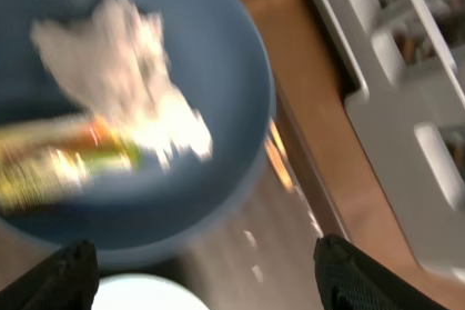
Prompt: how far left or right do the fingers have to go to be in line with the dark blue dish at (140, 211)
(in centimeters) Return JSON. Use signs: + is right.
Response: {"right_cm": -4.3}

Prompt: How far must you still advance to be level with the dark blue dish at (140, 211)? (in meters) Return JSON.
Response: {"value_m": 0.124}

